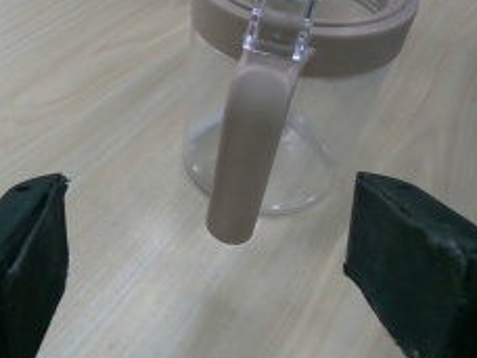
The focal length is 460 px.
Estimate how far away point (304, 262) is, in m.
0.192
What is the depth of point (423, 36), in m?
0.326
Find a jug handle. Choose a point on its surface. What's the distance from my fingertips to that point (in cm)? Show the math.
Where the fingertips would meet: at (212, 200), depth ≈ 11.4 cm
Jug handle: at (266, 74), depth ≈ 12.9 cm
Ahead = object depth - fingertip depth = 12.9 - 11.4 = 1.5 cm
Right of the fingertips ≈ 1.7 cm
Down from the fingertips ≈ -3.5 cm
Straight-line distance = √(ahead² + right² + down²) = √(1.5² + 1.7² + (-3.5)²) = 4.2 cm
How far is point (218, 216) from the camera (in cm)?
16.2
